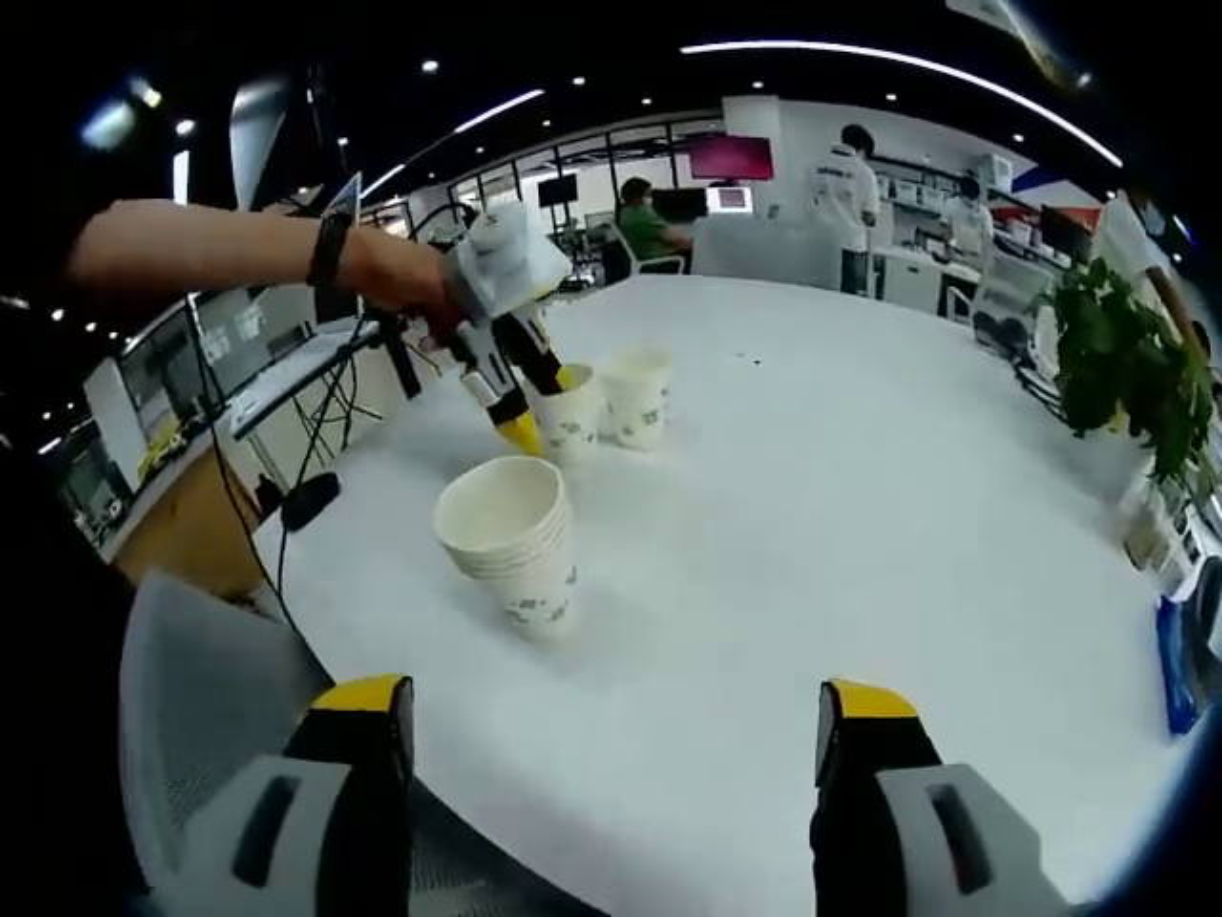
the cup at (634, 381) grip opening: 5.5 cm.
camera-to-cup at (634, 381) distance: 35.1 cm.
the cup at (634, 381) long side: 9.8 cm.
